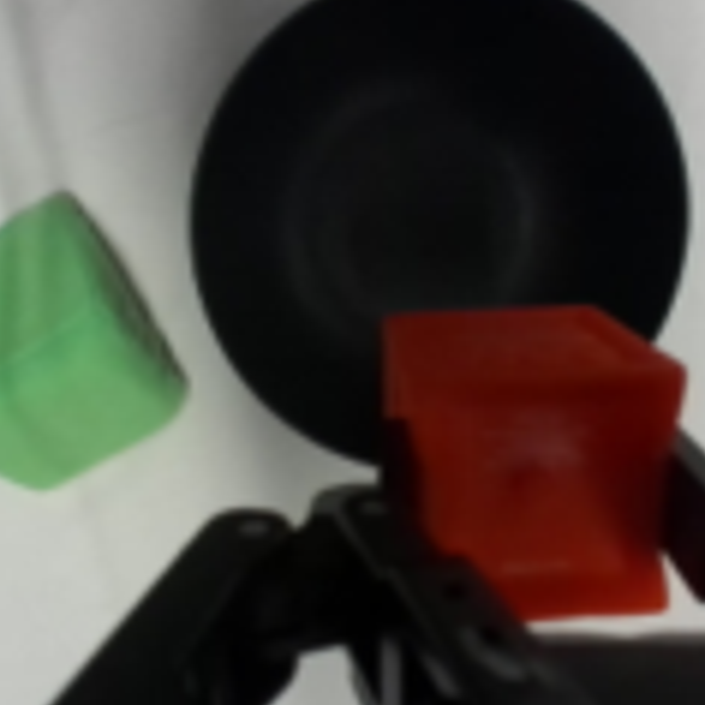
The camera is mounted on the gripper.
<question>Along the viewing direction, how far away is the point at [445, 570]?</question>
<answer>Around 95 millimeters.</answer>
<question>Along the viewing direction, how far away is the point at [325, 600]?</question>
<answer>Around 114 millimeters.</answer>
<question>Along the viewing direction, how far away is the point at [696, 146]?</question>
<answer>Around 310 millimeters.</answer>
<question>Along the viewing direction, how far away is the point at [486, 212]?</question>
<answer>Around 304 millimeters.</answer>
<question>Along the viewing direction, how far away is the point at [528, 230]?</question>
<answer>Around 304 millimeters.</answer>
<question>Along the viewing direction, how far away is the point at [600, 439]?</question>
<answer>Around 132 millimeters.</answer>
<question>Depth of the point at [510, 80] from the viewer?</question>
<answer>Around 276 millimeters.</answer>
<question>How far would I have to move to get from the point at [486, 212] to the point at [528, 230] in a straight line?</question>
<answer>Around 20 millimeters.</answer>
